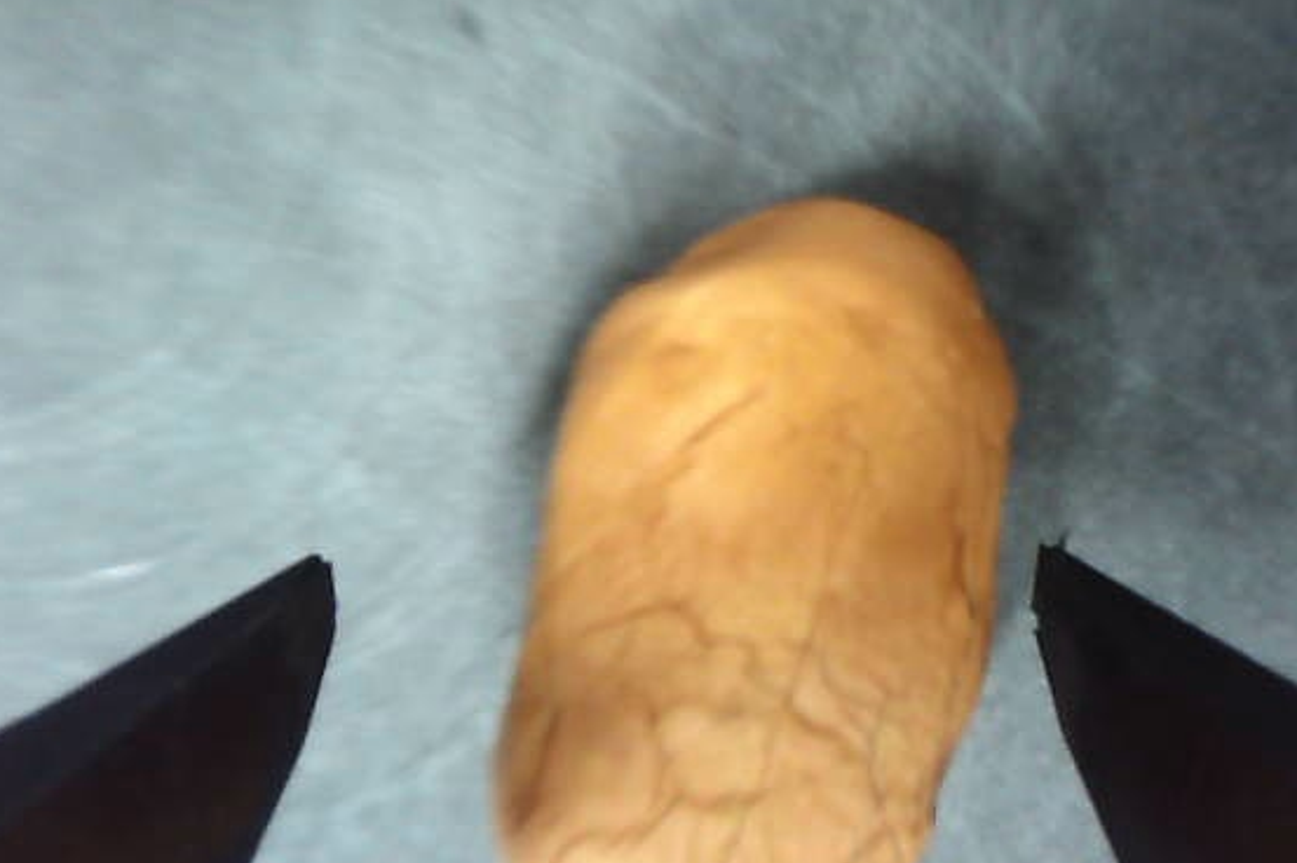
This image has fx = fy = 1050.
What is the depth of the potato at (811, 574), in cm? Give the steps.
Real size ≈ 4.6 cm
Opposite edges: (545, 523), (996, 610)
Size in the image = √((996 − 545)² + (610 − 523)²) = 459 px
Distance = focal length × real size ÷ size in the image = 1050 × 4.6 ÷ 459 = 10.5 cm
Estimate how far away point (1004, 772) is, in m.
0.15
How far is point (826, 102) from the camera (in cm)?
14.1
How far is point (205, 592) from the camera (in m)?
0.16
